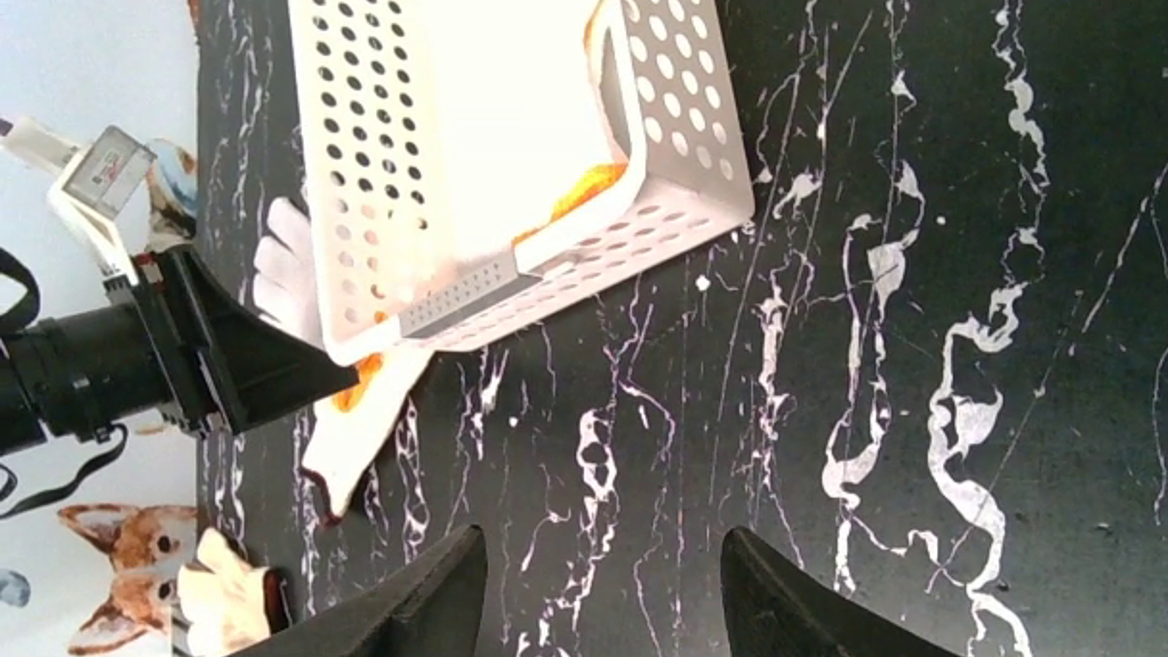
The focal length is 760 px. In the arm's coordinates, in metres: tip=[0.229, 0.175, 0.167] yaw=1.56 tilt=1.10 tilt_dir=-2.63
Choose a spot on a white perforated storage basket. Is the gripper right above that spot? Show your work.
White perforated storage basket: pixel (463, 98)
Spot straight below the gripper: (916, 510)
Offset right in the image ~ -0.246 m
Offset up in the image ~ 0.218 m
Image right, in the arm's axes = (cos(yaw), sin(yaw)) = (cos(1.56), sin(1.56)) = (0.011, 1.000)
Image up, in the arm's axes = (-sin(yaw), cos(yaw)) = (-1.000, 0.011)
Move = offset right * image right + offset up * image up = -0.246 * (0.011, 1.000) + 0.218 * (-1.000, 0.011) = (-0.221, -0.244) m
Target = tip + move = (0.229, 0.175) + (-0.221, -0.244) = (0.008, -0.069) m
Length of the move = sqrt((-0.221)**2 + (-0.244)**2) = 0.329 m
Lined up (within 0.02 m)? 0.329 >= 0.02, so no
